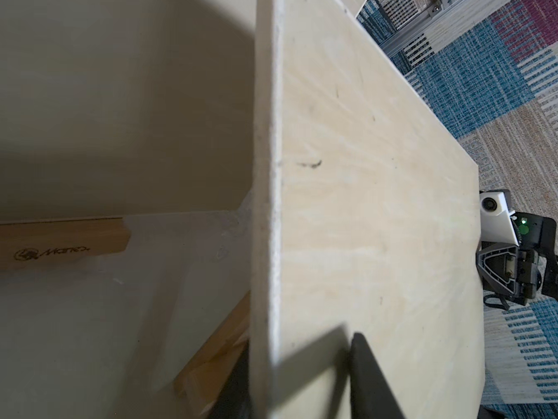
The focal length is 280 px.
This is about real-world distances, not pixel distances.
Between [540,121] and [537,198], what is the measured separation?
0.162 meters

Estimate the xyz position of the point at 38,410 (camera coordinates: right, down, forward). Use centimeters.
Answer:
(-15.3, 12.2, 20.6)

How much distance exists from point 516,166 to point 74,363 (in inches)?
31.68

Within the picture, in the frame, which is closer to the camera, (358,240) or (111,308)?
(358,240)

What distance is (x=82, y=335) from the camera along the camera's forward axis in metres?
0.233

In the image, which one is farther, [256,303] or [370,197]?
[370,197]

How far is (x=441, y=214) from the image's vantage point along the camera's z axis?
0.645 ft

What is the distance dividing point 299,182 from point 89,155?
0.159 m

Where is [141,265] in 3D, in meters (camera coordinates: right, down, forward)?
(-0.126, 0.048, 0.279)

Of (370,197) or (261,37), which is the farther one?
(370,197)

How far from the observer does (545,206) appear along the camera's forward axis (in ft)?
1.801

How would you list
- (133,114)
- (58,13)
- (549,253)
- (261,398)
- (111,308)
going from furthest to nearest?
(549,253) > (111,308) > (133,114) > (58,13) > (261,398)

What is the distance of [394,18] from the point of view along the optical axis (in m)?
0.635

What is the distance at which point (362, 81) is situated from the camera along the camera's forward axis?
3.81 inches

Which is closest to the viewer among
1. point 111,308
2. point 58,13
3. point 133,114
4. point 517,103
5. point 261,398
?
point 261,398

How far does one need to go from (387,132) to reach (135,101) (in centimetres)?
13.6

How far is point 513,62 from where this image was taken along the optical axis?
559 mm

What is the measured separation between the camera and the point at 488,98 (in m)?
0.599

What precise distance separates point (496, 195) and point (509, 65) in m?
0.404

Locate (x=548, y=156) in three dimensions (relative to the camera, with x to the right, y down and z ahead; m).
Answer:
(0.593, -0.108, 0.537)

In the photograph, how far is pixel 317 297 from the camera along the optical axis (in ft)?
0.253

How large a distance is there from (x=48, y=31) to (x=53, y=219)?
12.3 centimetres

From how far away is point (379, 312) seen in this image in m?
0.106
